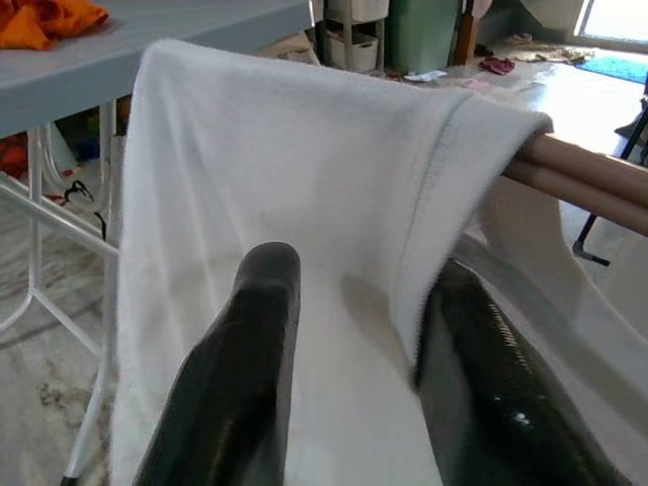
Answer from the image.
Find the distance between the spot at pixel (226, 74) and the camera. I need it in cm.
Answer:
12.1
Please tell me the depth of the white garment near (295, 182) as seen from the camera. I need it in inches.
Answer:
4.7
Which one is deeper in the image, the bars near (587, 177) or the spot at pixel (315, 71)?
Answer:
spot at pixel (315, 71)
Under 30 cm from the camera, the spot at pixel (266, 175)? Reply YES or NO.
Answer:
YES
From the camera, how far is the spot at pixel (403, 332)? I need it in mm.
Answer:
81
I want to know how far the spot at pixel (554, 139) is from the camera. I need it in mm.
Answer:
73
